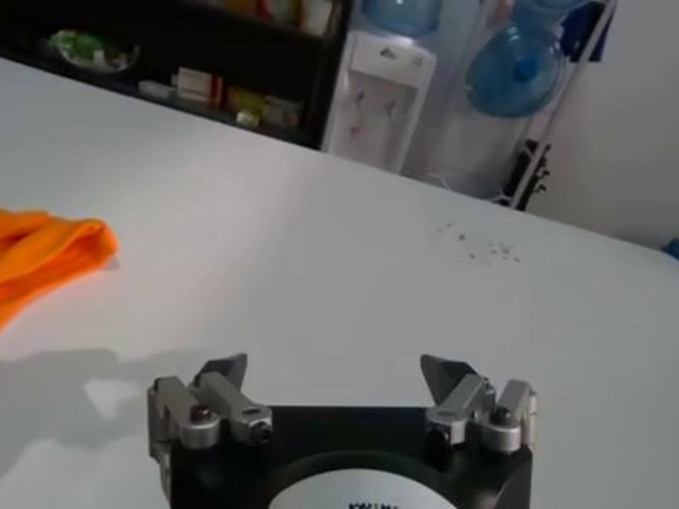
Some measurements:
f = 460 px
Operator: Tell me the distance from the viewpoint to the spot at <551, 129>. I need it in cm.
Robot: Roughly 152.5cm.
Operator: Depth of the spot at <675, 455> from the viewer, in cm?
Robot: Roughly 35.7cm.
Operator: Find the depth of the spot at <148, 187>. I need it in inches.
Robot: Roughly 19.4in.
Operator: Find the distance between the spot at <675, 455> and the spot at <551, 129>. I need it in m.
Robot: Roughly 1.364m.
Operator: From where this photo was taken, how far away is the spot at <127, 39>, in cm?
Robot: Roughly 186.3cm.
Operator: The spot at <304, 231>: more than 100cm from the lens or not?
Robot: Nope.
